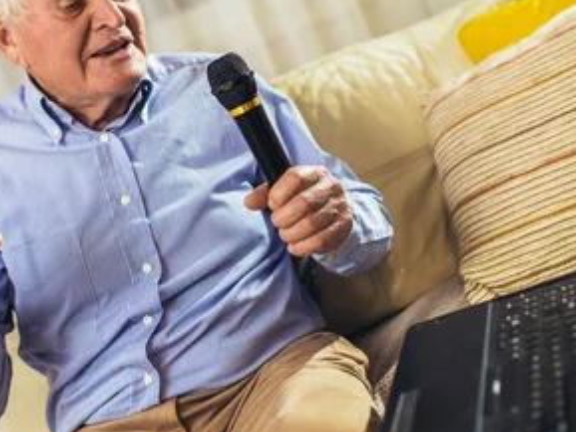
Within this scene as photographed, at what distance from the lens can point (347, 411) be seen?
55.4 inches

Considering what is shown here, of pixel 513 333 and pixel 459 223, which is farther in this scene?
pixel 459 223

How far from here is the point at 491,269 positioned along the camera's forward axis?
1.72 m

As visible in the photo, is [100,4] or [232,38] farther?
[232,38]

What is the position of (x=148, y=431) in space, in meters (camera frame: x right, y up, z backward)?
(-0.20, -0.31, -1.60)

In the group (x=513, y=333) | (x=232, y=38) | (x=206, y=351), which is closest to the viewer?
(x=513, y=333)

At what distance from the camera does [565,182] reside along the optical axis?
1670 millimetres

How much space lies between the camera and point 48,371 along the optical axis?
1.76 m

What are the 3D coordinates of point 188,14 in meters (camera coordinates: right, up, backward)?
(-0.23, 0.46, -2.48)

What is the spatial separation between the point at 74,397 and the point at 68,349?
0.25ft

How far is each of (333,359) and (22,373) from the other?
0.68 metres

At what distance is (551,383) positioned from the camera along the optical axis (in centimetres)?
103

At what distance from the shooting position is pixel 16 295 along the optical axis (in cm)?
173

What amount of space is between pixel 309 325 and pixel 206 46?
968 millimetres

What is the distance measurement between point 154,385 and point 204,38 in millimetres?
1075

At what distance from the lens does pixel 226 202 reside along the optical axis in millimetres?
1755

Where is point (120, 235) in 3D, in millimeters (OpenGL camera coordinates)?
(-264, -31, -1718)

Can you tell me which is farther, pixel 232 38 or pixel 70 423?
pixel 232 38

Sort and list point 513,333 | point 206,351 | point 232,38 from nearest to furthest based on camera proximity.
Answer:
point 513,333 → point 206,351 → point 232,38

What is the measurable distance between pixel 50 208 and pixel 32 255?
8 cm

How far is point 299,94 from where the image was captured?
2079mm

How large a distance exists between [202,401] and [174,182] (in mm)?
354

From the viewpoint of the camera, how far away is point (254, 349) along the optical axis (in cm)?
166
